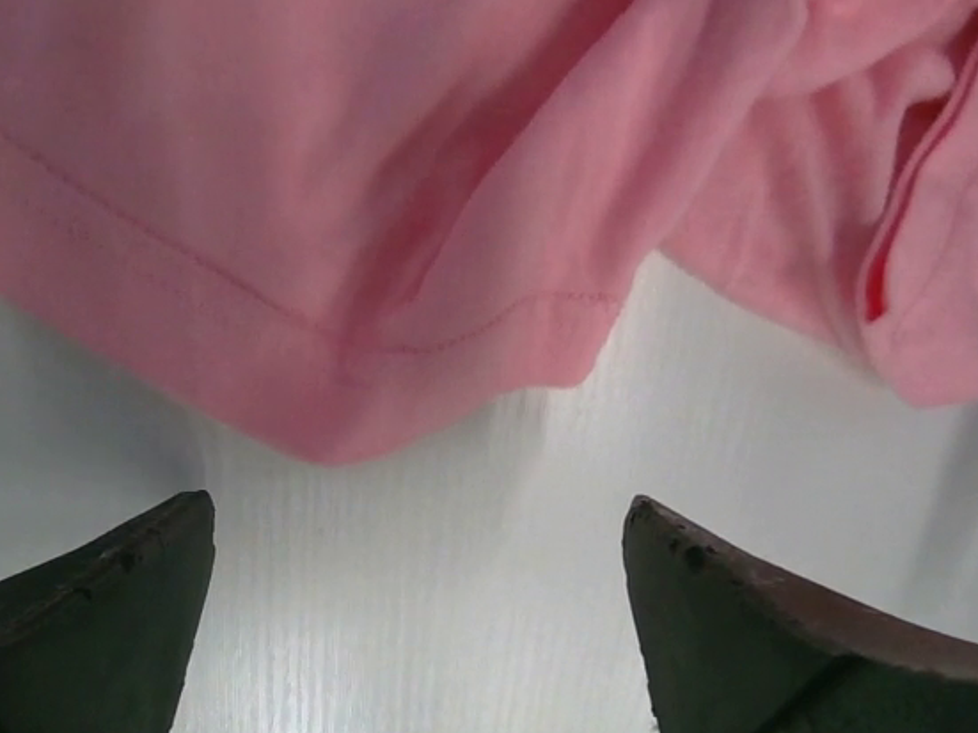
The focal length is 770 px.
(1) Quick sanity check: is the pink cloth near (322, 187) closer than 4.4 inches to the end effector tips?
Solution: yes
